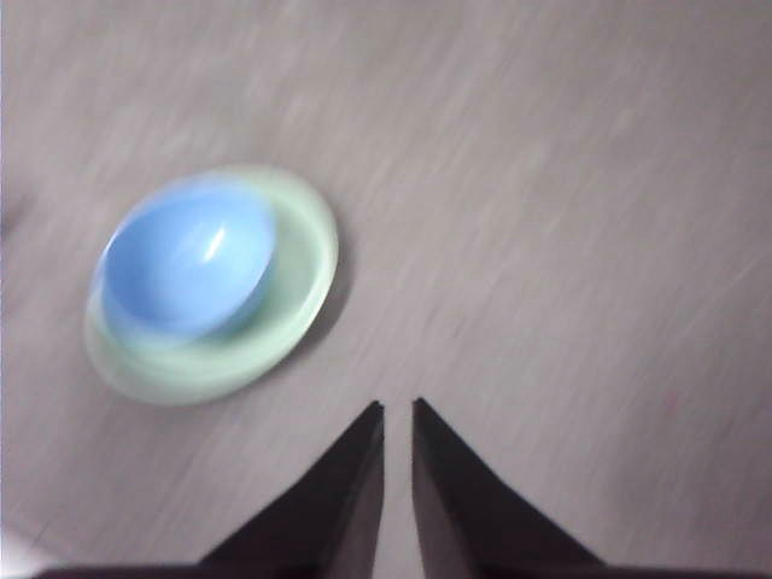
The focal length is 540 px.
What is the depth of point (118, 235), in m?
0.436
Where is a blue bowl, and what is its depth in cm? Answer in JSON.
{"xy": [183, 268], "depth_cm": 46.9}
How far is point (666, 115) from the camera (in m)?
0.521
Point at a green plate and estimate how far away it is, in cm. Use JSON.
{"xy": [194, 373], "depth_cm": 42.1}
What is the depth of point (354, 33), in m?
0.625
